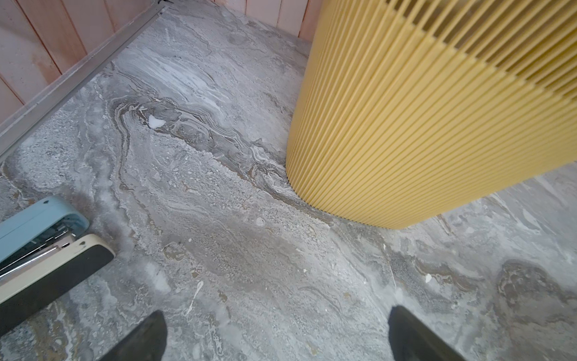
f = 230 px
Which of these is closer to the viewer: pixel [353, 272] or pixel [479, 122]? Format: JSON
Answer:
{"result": "pixel [479, 122]"}
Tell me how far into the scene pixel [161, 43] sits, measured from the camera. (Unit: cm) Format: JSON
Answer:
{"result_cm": 35.7}
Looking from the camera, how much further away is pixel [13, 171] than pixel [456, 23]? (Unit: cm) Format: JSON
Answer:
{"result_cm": 10.5}
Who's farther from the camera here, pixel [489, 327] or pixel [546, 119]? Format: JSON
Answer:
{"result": "pixel [489, 327]"}
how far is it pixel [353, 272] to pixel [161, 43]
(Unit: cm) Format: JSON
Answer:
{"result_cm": 41.8}
